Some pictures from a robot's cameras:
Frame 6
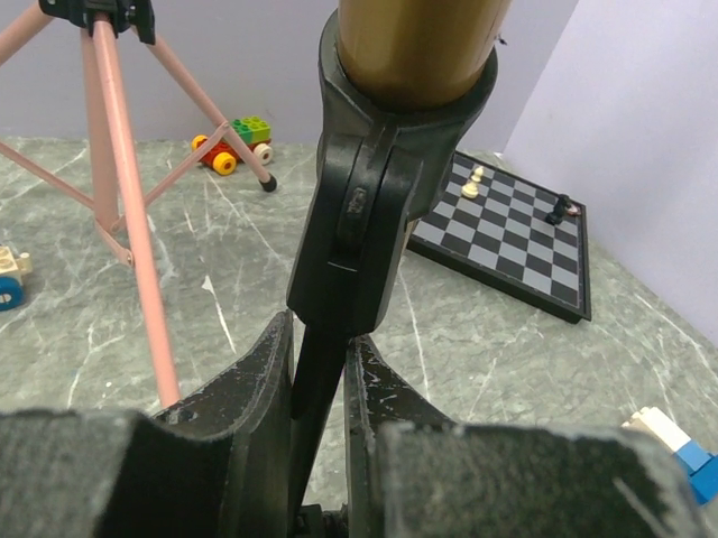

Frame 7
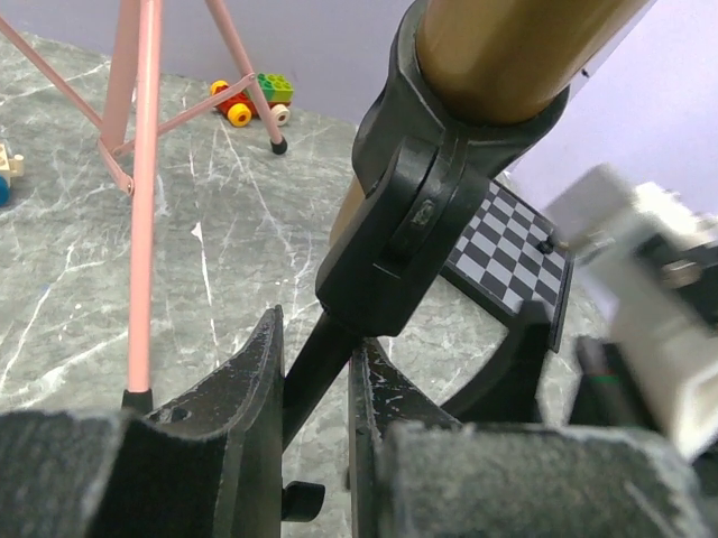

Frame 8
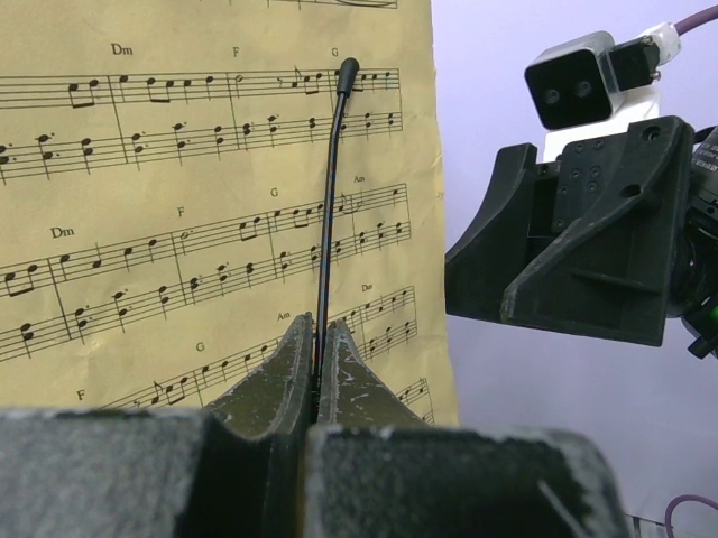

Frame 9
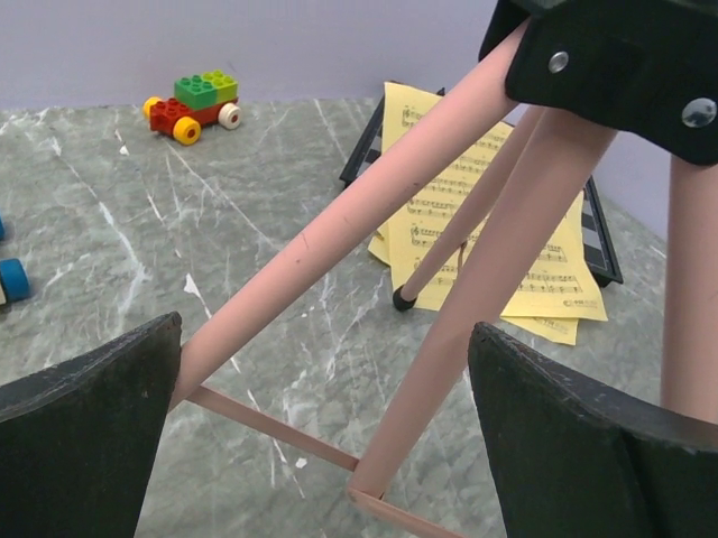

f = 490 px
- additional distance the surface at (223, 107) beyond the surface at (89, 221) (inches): 5.8
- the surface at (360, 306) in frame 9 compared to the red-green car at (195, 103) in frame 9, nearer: surface at (360, 306) in frame 9
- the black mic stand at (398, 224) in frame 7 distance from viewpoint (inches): 3.7
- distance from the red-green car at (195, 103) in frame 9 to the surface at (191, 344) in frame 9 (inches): 17.2
